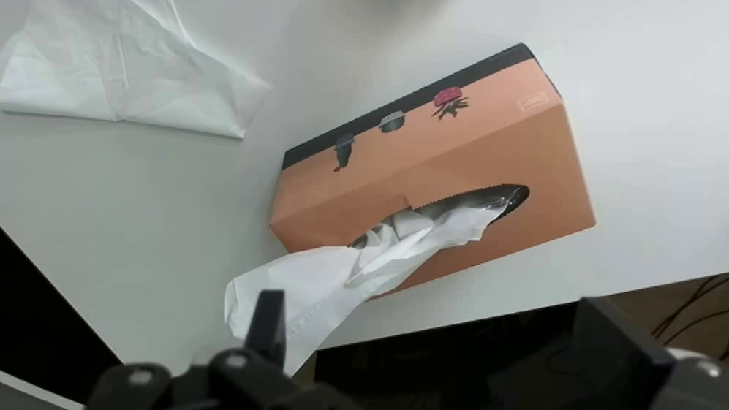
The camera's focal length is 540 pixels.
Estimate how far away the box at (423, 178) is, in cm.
39.7
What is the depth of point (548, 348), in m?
0.760
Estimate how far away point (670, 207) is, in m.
0.551
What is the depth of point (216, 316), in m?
0.689
